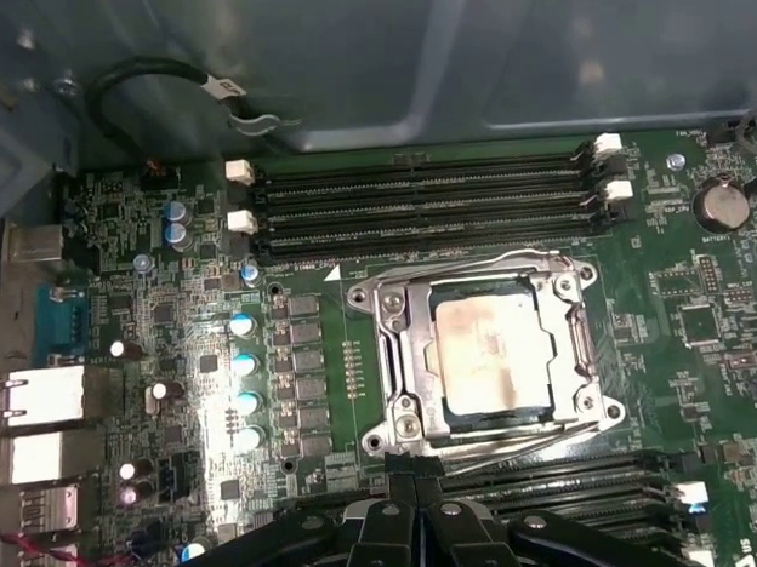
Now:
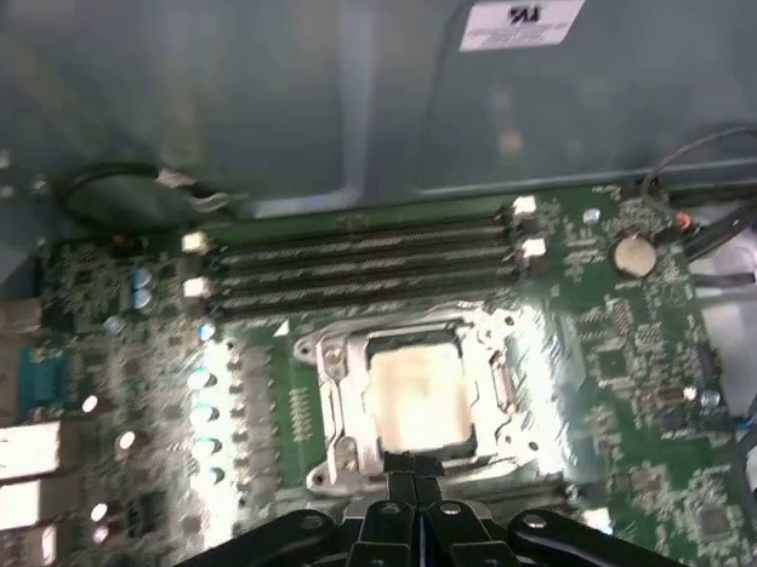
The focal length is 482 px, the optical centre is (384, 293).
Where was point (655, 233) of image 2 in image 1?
[746, 183]
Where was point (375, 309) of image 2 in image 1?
[438, 255]
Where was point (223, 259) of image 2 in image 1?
[269, 193]
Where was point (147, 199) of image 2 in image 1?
[185, 119]
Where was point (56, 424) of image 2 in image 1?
[79, 368]
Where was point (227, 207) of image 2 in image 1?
[274, 135]
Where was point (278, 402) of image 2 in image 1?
[328, 356]
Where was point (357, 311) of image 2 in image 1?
[418, 257]
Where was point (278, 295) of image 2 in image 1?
[329, 235]
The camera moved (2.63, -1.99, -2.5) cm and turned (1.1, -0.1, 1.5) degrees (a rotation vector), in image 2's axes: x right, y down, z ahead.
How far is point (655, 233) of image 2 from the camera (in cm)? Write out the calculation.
In image 1: (746, 183)
Lens distortion: small
With the camera's turn undone = (746, 183) rotated by (-1.1, 0.1, -1.5) degrees = (743, 183)
Parallax in x = 743 − 655 = 88 px
Pixels from centre = 743 − 384 = 359 px
Depth = (focal length × move right − pixels from centre × move ahead) / parallax = (482 × 2.63 − 359 × (-2.5)) / 88 = (1267.66 − (-897.5)) / 88 = 2165.16 / 88 = 24.6 cm
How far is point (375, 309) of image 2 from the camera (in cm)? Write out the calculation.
In image 1: (438, 255)
Lens distortion: small
With the camera's turn undone = (438, 255) rotated by (-1.1, 0.1, -1.5) degrees = (438, 263)
Parallax in x = 438 − 375 = 63 px
Pixels from centre = 438 − 384 = 54 px
Depth = (focal length × move right − pixels from centre × move ahead) / parallax = (482 × 2.63 − 54 × (-2.5)) / 63 = (1267.66 − (-135)) / 63 = 1402.66 / 63 = 22.3 cm
